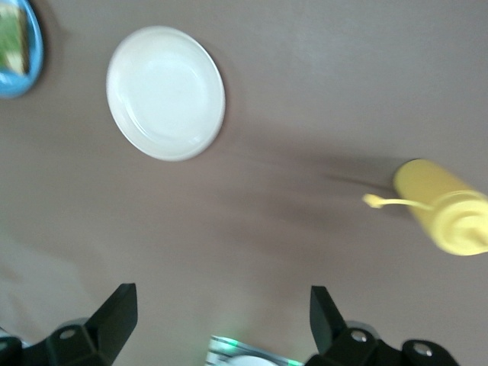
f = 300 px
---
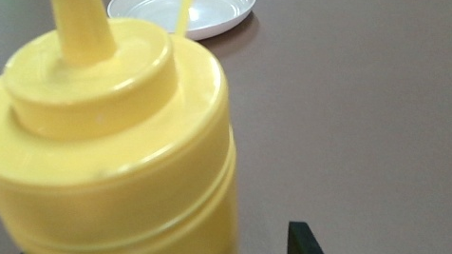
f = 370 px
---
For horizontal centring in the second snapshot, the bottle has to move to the right.
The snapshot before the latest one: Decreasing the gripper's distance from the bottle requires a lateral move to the right.
